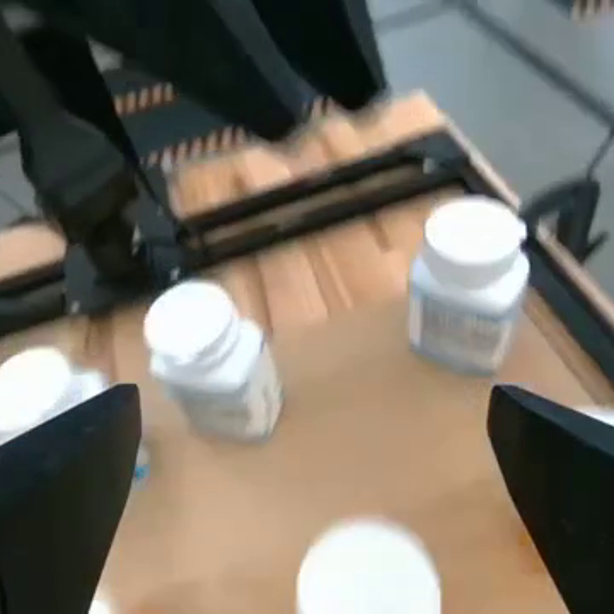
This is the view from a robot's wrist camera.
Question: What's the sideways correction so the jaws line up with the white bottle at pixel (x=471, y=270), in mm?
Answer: 79 millimetres to the right.

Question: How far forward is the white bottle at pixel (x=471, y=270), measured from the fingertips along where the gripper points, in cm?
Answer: ~13.8 centimetres.

